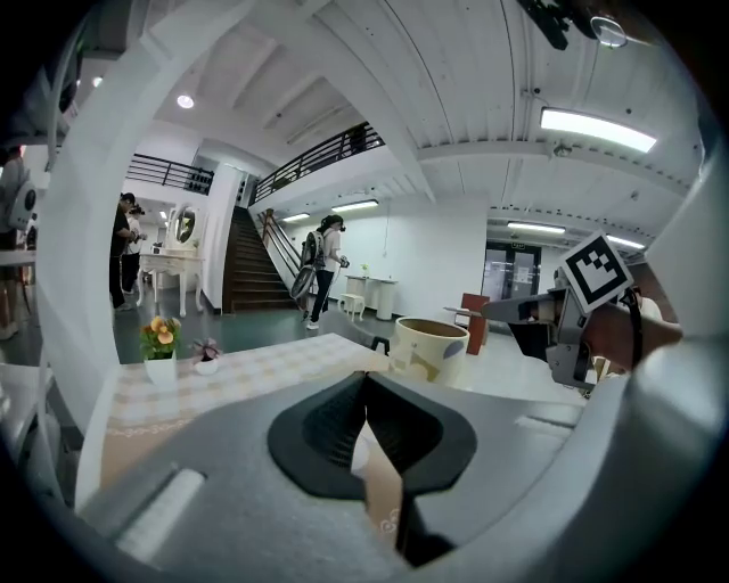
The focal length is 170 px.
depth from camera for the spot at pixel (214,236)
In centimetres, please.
I'd say 208.5 centimetres.
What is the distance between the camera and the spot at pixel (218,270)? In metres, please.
1.923 metres.
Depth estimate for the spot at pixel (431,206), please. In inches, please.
Roughly 117.9 inches from the viewpoint.
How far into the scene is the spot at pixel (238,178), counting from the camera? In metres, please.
Roughly 1.859 metres.
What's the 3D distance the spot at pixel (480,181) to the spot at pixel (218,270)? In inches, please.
Roughly 164.2 inches in a straight line.
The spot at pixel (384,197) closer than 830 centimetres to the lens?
yep
